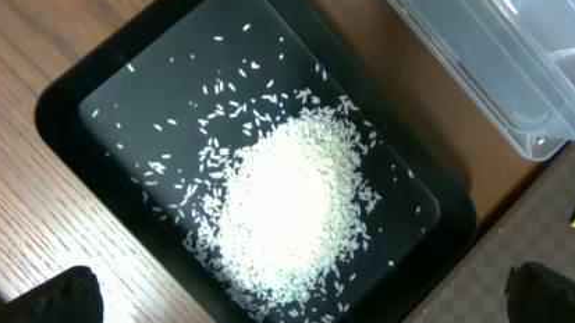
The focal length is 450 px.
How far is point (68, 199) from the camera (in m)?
0.320
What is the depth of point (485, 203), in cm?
36.8
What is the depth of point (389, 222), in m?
0.354
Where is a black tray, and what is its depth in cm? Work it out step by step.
Pixel: (132, 88)
Edge pixels: (129, 22), (405, 313)
Size in pixels = √((405 − 129)² + (313 − 22)²) = 401 px
Actual size ≈ 29.0 cm
Distance = focal length × actual size / size in pixels = 450 × 29.0 / 401 = 32.5 cm
